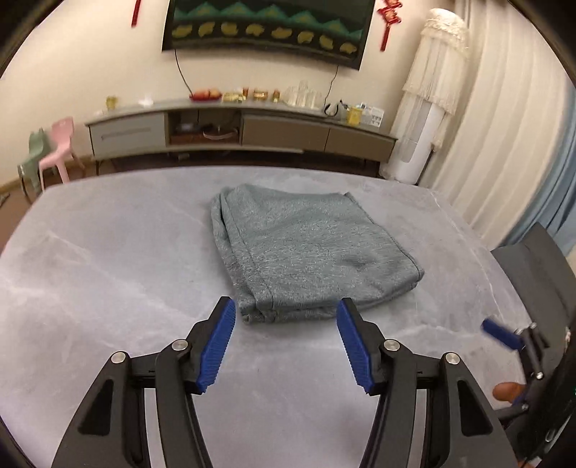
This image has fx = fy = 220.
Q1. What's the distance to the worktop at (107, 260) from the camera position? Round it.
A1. Roughly 28cm

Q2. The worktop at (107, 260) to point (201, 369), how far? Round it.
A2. Roughly 33cm

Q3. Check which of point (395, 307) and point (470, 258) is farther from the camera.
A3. Point (470, 258)

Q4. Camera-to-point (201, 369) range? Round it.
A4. Roughly 7cm

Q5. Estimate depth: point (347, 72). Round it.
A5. Roughly 143cm

